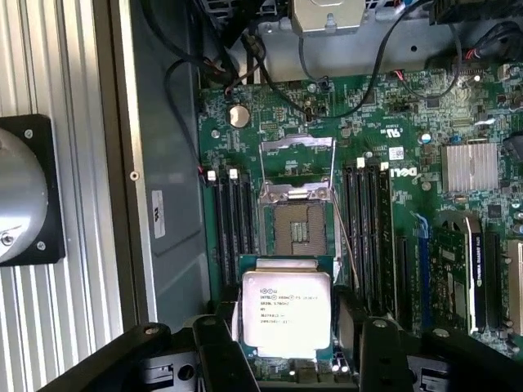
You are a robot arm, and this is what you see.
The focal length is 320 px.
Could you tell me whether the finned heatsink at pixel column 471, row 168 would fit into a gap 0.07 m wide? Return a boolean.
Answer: True
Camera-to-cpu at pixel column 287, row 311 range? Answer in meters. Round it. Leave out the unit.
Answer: 0.14
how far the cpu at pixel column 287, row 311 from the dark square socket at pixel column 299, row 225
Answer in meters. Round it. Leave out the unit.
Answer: 0.17
